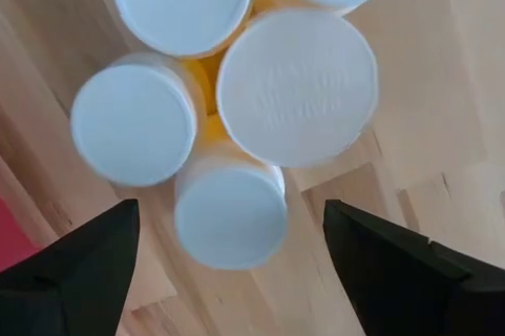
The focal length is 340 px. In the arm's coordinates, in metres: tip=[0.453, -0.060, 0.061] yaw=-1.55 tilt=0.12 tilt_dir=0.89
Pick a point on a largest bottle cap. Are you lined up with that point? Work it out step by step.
Largest bottle cap: at (297, 86)
Going straight down, the gripper lands at: (236, 211)
Offset right in the image ≈ 0.016 m
Offset up in the image ≈ 0.040 m
Image right, in the arm's axes = (cos(yaw), sin(yaw)) = (cos(-1.55), sin(-1.55)) = (0.021, -1.000)
Image up, in the arm's axes = (-sin(yaw), cos(yaw)) = (1.000, 0.021)
Move = offset right × image right + offset up × image up = 0.016 × (0.021, -1.000) + 0.040 × (1.000, 0.021) = (0.040, -0.015) m
New position = tip + move = (0.453, -0.060) + (0.040, -0.015) = (0.493, -0.075) m
Distance to move = √(0.040² + (-0.015)²) = 0.043 m
Lined up (within 0.02 m)? 0.043 ≥ 0.02, so no
